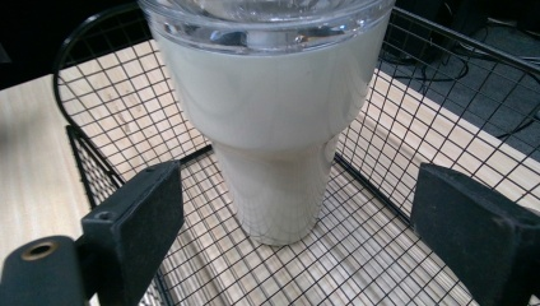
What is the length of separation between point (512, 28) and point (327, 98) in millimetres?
2314

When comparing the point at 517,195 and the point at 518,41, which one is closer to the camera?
the point at 517,195

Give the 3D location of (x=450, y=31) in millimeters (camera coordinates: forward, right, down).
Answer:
(149, 98, -66)

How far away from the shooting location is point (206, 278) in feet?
0.750

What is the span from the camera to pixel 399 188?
0.905 ft

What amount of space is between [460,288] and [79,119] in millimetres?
450

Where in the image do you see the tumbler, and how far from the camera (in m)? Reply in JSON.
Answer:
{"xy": [274, 120], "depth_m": 0.105}

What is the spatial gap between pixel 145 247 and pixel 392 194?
253 mm

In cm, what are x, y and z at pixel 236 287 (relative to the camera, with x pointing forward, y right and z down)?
(22.3, -2.7, 10.9)

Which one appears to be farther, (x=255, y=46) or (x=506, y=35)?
(x=506, y=35)

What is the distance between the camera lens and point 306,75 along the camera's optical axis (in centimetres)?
9.2

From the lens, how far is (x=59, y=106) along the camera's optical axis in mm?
193

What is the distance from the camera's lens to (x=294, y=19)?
3.11 inches

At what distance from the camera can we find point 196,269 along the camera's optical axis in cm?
23.3

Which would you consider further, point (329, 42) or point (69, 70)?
point (69, 70)

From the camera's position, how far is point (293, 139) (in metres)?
0.114

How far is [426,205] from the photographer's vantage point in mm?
85

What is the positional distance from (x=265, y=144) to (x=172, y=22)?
0.056 metres

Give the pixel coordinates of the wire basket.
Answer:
(413,128)
